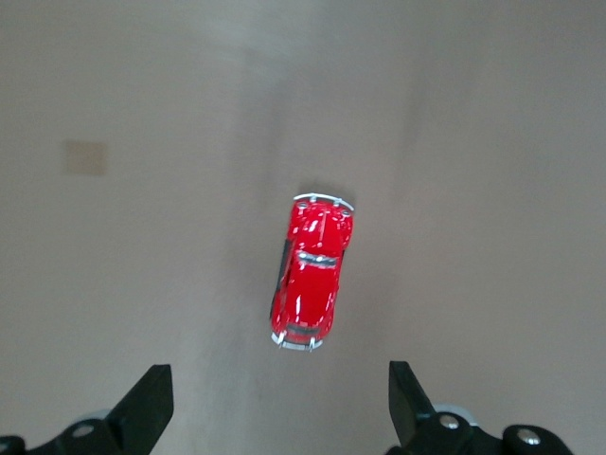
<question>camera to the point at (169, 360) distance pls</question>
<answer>0.279 m</answer>
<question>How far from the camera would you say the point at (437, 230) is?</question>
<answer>0.279 m</answer>
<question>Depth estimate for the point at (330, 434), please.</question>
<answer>0.299 m</answer>
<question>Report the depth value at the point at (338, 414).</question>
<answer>0.297 m</answer>
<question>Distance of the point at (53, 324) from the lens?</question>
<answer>0.267 m</answer>
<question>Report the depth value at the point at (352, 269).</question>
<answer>0.279 m</answer>
